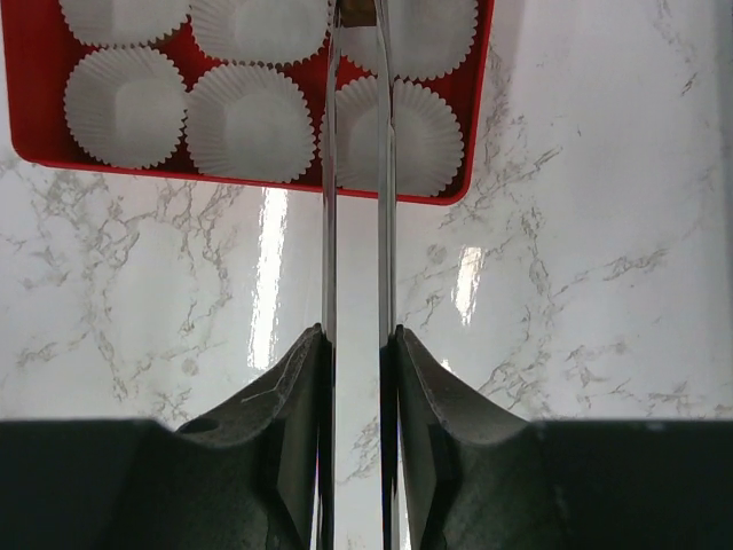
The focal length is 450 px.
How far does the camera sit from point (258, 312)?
31.0 centimetres

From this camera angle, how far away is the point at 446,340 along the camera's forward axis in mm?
300

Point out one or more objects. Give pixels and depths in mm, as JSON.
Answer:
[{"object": "near-row cups", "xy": [246, 120], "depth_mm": 275}]

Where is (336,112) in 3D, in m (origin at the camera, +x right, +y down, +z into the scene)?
(-0.016, -0.092, 0.251)

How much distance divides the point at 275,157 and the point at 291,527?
0.222 m

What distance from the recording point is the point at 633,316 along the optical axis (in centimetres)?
28.4

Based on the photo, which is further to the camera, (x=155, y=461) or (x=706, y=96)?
(x=706, y=96)

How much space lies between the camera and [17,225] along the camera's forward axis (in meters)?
0.317

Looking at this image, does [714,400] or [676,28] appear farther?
[714,400]

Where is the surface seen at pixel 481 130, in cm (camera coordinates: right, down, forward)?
(7.1, -8.9, 27.2)

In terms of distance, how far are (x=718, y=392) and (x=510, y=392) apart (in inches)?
5.20

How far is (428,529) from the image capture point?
7.7cm

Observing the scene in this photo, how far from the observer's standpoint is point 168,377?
0.328 m

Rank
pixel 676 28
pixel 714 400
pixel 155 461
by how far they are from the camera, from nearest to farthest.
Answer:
pixel 155 461 → pixel 676 28 → pixel 714 400

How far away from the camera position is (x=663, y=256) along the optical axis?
27.5 centimetres

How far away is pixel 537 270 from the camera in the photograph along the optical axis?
285mm

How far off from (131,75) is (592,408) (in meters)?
0.368

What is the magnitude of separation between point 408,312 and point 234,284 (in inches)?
4.75
